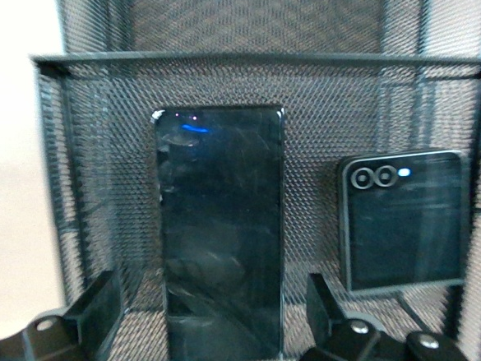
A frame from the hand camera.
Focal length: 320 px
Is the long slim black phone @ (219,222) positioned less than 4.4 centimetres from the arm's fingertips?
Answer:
yes
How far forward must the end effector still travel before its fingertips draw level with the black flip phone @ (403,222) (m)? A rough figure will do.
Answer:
0.02 metres
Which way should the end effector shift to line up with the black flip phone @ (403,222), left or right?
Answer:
right
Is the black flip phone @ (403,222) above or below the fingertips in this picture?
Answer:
above
